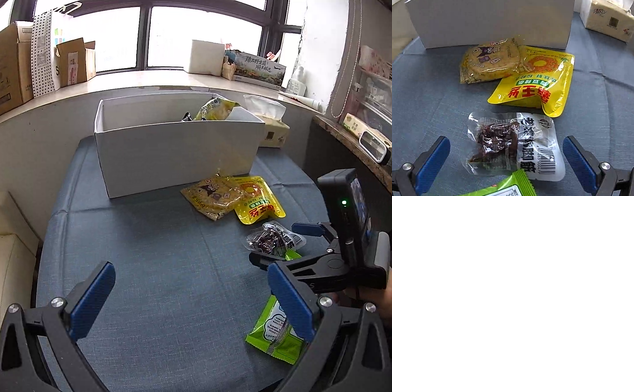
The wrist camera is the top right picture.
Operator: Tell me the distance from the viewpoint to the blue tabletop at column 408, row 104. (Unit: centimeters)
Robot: 15.9 centimeters
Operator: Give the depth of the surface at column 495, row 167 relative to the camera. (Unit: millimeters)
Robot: 112 millimeters
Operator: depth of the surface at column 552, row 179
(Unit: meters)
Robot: 0.094 meters
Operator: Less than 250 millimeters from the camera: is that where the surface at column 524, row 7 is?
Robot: yes
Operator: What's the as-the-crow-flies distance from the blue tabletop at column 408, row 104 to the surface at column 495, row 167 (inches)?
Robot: 6.2 inches
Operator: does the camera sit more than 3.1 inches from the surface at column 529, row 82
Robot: yes
